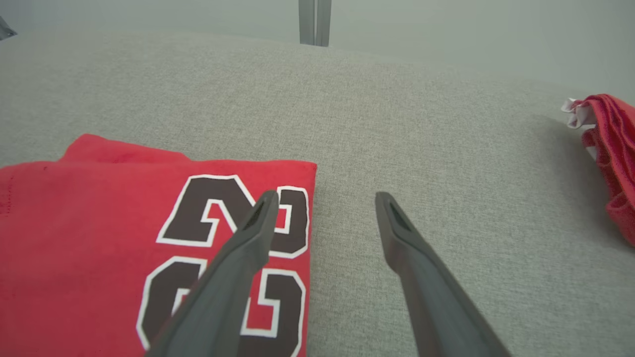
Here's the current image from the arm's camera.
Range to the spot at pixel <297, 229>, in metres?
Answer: 0.135 m
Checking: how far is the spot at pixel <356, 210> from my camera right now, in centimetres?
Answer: 18.0 cm
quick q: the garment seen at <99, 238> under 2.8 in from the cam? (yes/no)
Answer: no
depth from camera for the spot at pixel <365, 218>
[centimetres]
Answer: 17.7 cm
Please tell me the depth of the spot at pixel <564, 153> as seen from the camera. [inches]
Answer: 8.9 in
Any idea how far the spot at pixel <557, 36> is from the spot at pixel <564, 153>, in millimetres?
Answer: 514 mm
